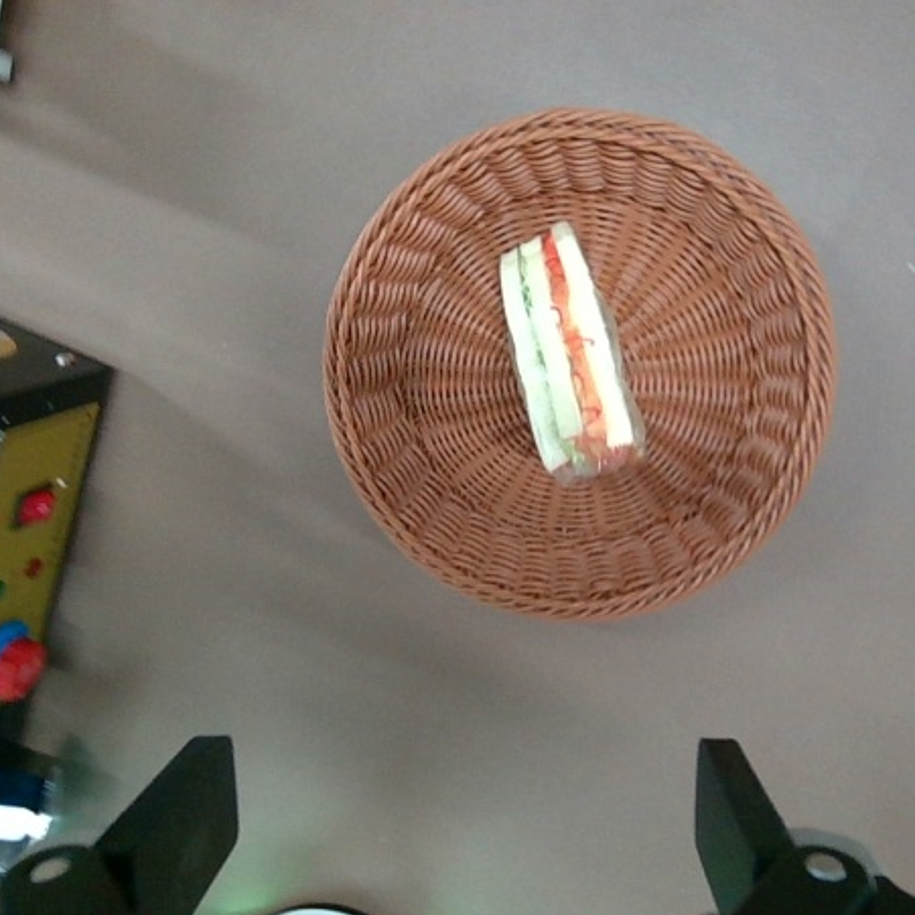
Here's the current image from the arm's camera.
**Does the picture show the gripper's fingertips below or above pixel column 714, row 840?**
above

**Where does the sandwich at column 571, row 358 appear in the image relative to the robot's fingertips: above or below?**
above

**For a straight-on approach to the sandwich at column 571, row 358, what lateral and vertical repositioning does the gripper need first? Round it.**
3 cm to the right, 8 cm up

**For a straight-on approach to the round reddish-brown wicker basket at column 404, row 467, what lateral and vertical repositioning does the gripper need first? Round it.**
7 cm to the left, 1 cm up

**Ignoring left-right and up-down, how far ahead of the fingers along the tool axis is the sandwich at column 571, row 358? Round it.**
about 26 cm

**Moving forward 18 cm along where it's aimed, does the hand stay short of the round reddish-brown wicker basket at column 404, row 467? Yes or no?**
yes

